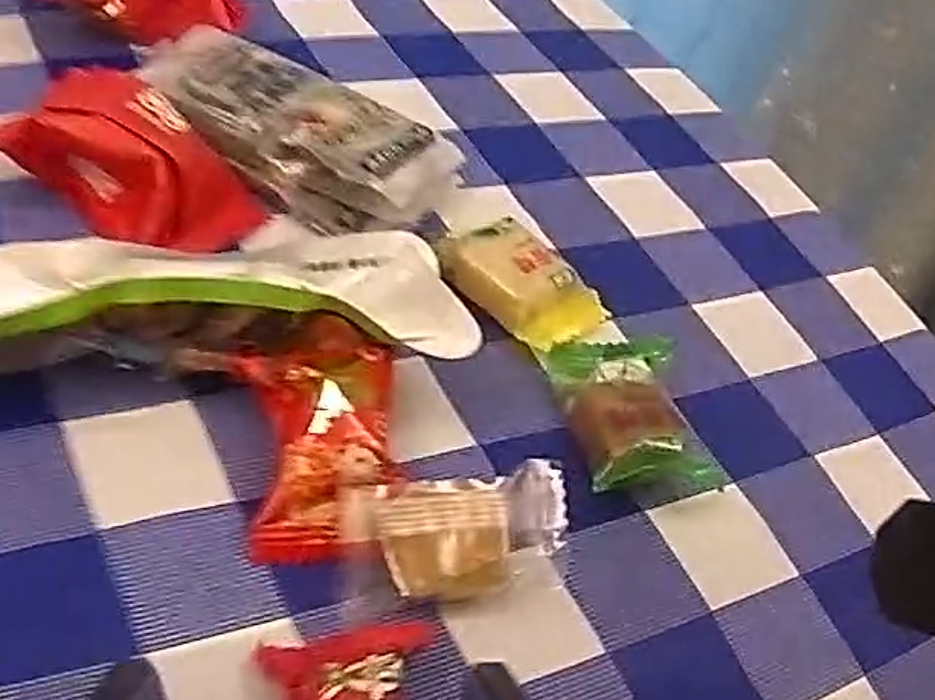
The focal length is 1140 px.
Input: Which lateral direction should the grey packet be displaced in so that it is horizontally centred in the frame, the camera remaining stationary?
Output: right
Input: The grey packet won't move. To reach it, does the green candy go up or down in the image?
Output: up
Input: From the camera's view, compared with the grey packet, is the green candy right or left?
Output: right
